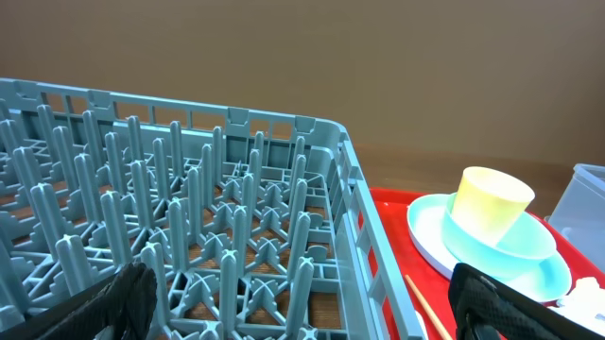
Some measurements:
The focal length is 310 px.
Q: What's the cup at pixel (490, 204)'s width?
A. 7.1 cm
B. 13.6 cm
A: A.
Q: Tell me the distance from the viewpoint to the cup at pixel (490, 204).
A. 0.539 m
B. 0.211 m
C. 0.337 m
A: C.
